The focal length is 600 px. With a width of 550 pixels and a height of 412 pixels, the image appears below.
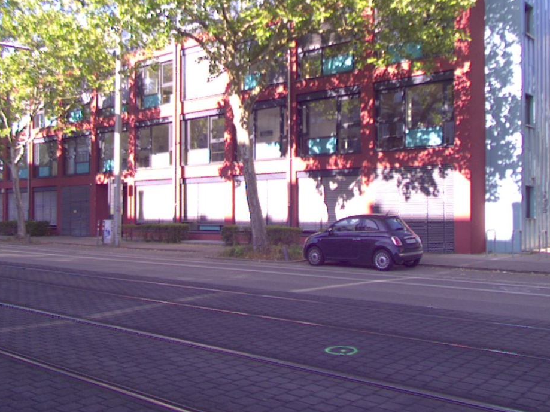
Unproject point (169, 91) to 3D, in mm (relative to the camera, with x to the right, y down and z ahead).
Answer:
(-6031, -6339, 33752)

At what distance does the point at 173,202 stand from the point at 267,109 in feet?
23.5

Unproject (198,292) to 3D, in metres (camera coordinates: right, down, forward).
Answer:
(-1.30, 1.43, 10.11)

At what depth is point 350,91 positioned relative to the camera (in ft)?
77.4

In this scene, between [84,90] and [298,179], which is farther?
[84,90]

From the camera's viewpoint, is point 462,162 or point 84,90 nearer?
point 462,162

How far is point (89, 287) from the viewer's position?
35.7 feet

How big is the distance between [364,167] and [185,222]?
10.8m

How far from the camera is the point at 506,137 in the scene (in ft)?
69.0

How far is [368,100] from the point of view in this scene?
22.9 m

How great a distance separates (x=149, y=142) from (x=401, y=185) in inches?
808

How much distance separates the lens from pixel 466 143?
67.2 ft

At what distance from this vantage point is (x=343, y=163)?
77.6 ft

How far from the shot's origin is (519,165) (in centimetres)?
2074

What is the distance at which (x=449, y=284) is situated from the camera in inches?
508

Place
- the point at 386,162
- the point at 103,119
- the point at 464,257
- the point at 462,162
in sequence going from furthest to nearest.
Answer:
1. the point at 103,119
2. the point at 386,162
3. the point at 462,162
4. the point at 464,257

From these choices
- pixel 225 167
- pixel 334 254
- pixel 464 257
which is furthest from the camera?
pixel 225 167

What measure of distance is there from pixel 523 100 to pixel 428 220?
5245 millimetres

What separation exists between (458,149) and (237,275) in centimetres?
1001

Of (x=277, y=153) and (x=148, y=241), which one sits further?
(x=148, y=241)

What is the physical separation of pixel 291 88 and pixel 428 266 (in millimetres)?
11262

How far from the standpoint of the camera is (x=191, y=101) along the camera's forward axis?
96.9 ft

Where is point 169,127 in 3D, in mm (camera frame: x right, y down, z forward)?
(-5973, -4287, 33454)
